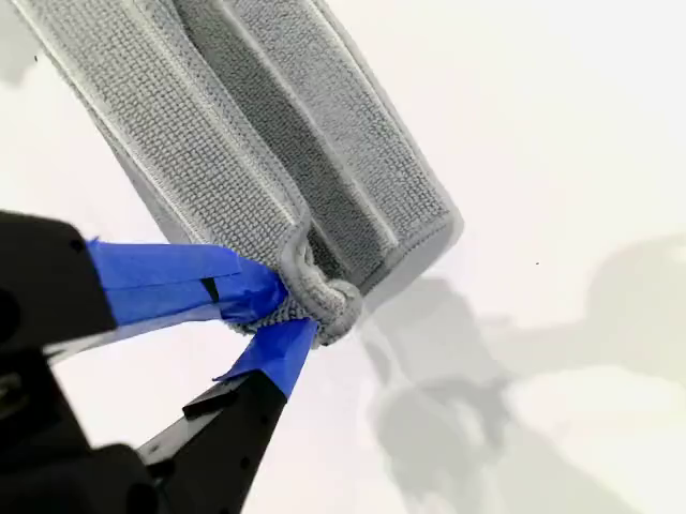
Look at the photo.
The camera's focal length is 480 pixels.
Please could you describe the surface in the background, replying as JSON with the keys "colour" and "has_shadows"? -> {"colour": "white", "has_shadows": true}
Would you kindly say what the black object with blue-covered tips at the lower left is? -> It is a robot gripper with blue tape on its fingertips.
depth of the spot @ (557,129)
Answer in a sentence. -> The spot @ (557,129) sits 166mm from the camera.
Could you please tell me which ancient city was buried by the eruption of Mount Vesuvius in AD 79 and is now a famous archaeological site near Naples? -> The city was Pompeii.
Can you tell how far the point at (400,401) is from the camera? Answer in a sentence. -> Seen from the camera, the point at (400,401) lies at a depth of 205mm.
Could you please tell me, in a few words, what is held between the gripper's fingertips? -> A corner of the grey cloth
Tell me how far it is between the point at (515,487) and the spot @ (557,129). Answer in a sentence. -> The 3D distance between the point at (515,487) and the spot @ (557,129) comes to 137mm.
